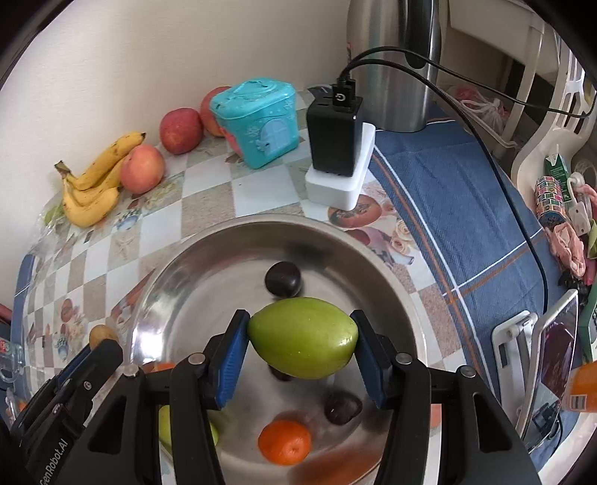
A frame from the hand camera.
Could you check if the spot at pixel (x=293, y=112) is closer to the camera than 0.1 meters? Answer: no
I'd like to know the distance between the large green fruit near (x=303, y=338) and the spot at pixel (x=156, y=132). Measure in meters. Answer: I get 0.433 meters.
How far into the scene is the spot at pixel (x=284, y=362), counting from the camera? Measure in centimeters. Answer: The depth is 9.2 centimeters.
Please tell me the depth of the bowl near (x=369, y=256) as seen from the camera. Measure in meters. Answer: About 0.153 meters from the camera.
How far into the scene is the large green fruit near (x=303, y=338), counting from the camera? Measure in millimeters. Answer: Approximately 89 millimeters.
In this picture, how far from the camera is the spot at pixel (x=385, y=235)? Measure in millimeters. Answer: I'd say 194 millimeters.
